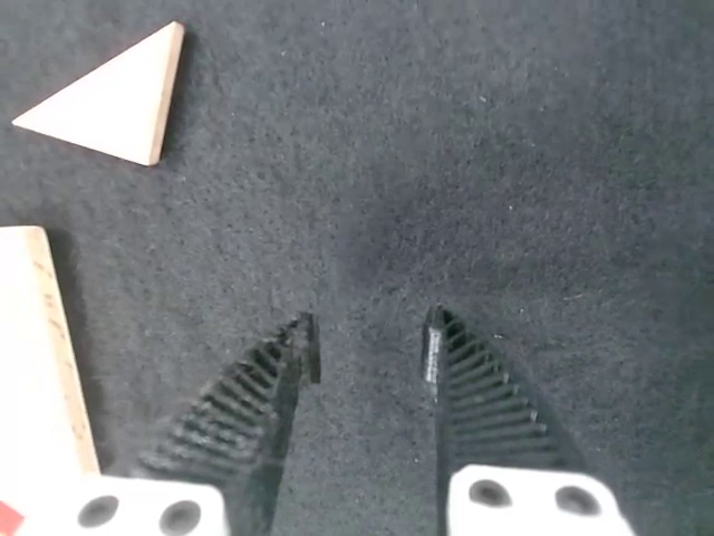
What's the depth of the plain wooden triangle located at (117, 102) in this frame (centimeters)? Just the number.
12.1
Could you tell me how far apart the plain wooden triangle located at (117, 102) and point (251, 273) really are (centimeters)? Just the number.
5.3
How far is point (489, 235) from me, looking through this camera (centimeters)? Just the number.
13.0
Tell me how far into the scene point (206, 44) sits, measured from the camera. I need it in centimeters. Just the number.
12.4
